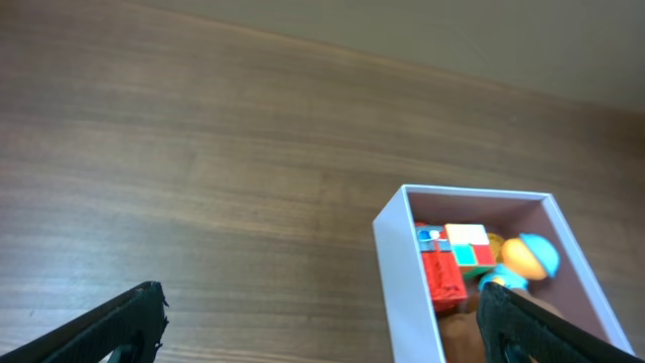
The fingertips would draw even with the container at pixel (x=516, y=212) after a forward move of 27cm.
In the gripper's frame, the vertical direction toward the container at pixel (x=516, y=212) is down.
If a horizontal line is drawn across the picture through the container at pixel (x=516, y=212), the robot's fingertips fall below it.
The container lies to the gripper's right.
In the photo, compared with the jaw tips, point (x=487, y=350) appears lower.
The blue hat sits 35cm from the gripper's fingertips.
